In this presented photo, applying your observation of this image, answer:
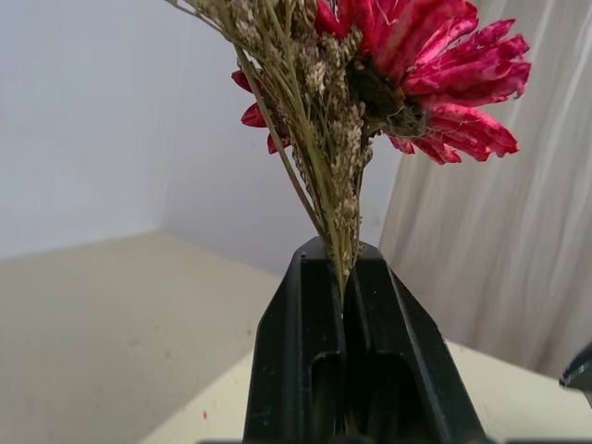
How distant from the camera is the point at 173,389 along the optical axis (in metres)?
0.362

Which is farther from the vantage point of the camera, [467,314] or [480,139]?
[467,314]

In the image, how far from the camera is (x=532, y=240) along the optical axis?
2.745ft

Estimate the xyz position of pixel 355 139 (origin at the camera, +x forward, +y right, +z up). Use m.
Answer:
(0.079, 0.013, 0.018)

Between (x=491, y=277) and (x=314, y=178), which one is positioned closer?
(x=314, y=178)

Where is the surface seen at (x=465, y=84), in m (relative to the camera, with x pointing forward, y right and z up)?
(0.083, 0.039, 0.032)

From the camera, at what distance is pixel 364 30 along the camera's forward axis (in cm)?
8.1

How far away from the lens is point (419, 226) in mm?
935

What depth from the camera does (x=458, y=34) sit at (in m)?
0.091

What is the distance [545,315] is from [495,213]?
0.266m

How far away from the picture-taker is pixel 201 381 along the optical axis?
1.255 ft

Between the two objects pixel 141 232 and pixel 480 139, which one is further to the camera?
pixel 141 232

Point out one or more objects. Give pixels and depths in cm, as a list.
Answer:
- stems (343,231): 7.6 cm

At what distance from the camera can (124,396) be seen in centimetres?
33.9

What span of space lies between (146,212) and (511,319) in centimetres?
89.2

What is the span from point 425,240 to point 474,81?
902mm

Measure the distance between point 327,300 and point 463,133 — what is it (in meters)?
0.059

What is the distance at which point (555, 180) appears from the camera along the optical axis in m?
0.806
